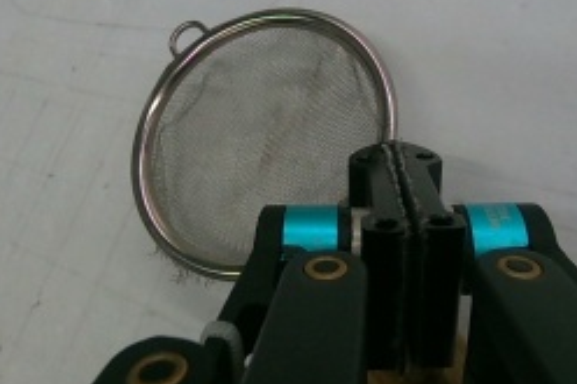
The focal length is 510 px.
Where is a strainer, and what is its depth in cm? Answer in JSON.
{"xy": [266, 136], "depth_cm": 13.7}
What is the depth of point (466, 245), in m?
0.075
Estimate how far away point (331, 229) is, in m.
0.080
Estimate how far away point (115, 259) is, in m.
0.141
